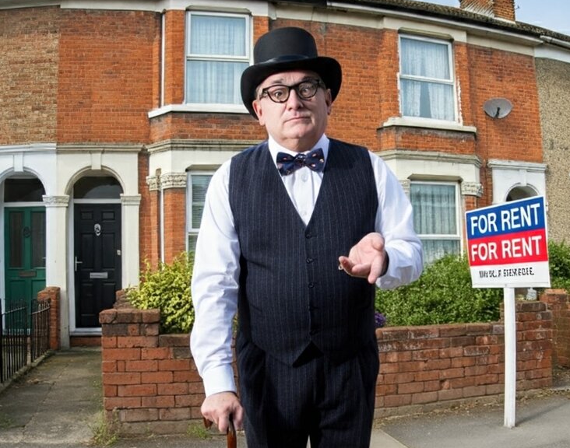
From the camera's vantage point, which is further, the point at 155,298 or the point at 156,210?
the point at 156,210

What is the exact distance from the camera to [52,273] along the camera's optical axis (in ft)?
34.4

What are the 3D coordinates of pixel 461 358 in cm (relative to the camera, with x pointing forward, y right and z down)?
(583, 174, 133)

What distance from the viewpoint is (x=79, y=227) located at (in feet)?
36.6

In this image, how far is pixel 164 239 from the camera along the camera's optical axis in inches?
415

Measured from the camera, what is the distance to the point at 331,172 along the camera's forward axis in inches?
90.2

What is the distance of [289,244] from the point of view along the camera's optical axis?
2175 mm

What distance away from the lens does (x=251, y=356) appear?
7.28 feet

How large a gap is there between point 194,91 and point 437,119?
15.9ft

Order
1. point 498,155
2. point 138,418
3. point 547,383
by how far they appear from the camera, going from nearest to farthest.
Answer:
1. point 138,418
2. point 547,383
3. point 498,155

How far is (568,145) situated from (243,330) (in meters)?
13.4

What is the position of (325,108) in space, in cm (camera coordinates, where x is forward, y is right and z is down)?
(237, 16, -44)

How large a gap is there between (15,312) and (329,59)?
21.7 feet

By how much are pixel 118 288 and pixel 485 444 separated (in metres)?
7.78

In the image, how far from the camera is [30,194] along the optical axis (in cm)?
1166

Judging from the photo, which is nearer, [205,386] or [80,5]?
[205,386]

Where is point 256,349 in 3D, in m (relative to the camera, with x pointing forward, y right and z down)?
(2.22, -0.11, 0.47)

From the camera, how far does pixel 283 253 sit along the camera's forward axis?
2172 mm

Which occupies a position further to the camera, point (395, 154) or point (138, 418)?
point (395, 154)

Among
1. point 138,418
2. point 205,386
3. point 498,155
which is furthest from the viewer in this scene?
point 498,155

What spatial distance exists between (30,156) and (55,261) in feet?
6.18

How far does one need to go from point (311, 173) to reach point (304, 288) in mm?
447

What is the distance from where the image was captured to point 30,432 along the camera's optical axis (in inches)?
203
